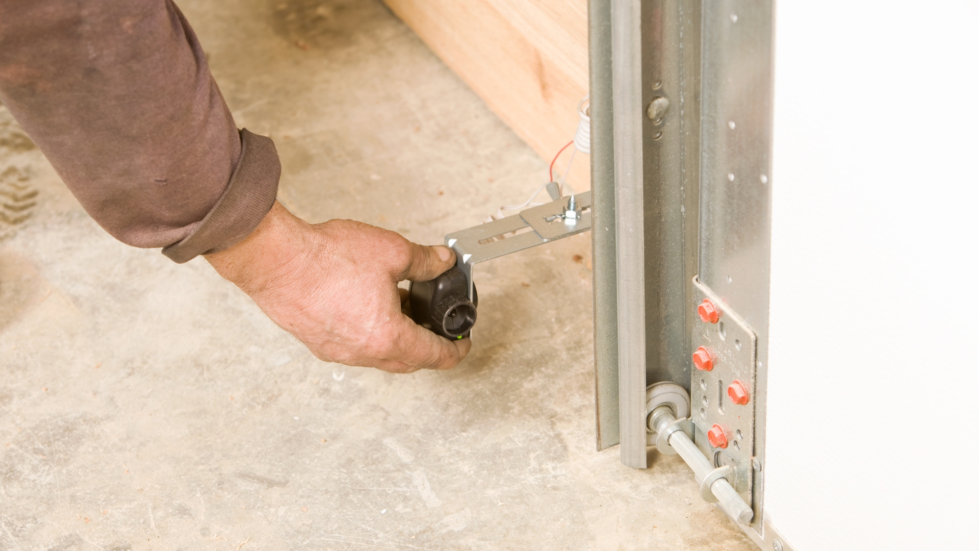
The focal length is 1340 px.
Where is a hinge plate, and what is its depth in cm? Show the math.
Pixel: (716, 385)
Edge pixels: (706, 285), (745, 501)
Size in pixels = sqrt((745 - 706)**2 + (501 - 285)**2) = 219 px
Actual size ~ 15.5 cm
Depth = focal length * actual size / size in pixels = 1340 * 15.5 / 219 = 94.8 cm
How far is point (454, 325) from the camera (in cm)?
106.5
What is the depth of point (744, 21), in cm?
78.8
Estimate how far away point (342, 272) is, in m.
0.993
